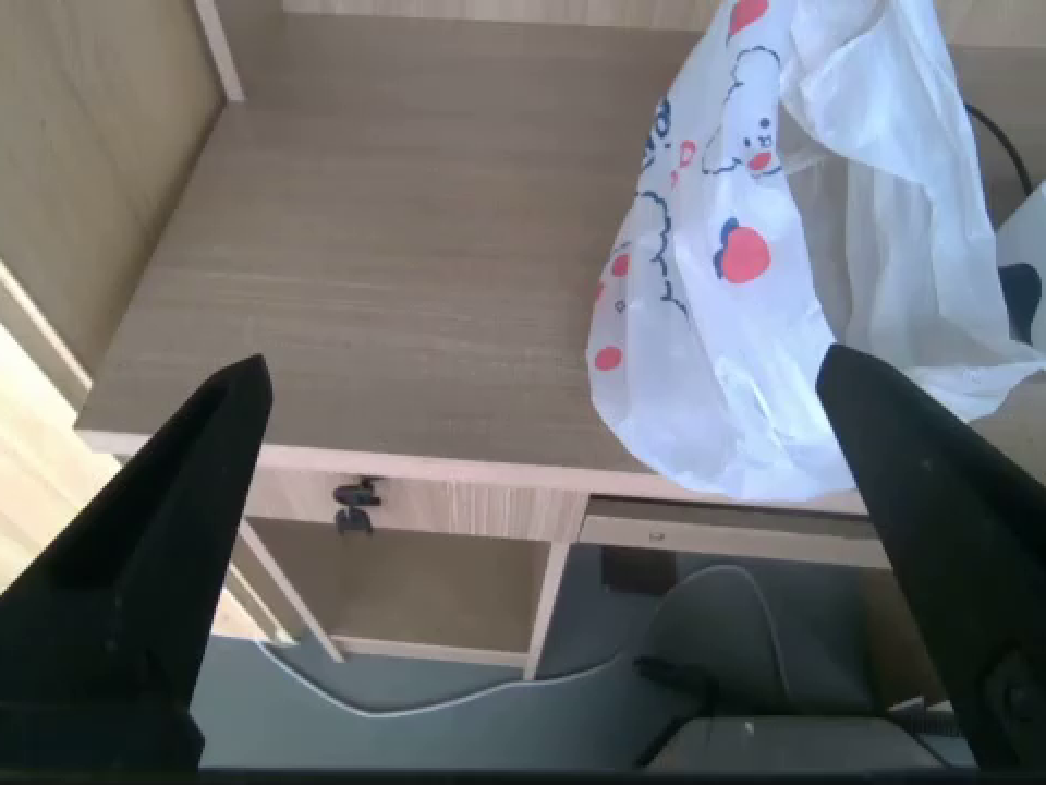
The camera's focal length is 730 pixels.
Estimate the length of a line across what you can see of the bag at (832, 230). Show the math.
Physical size ≈ 24.7 cm
Edge pixels: (595, 301), (980, 187)
Size in the image = √((980 − 595)² + (301 − 187)²) = 402 px
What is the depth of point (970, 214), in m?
0.451
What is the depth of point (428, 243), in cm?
52.7
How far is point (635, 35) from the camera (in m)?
0.679
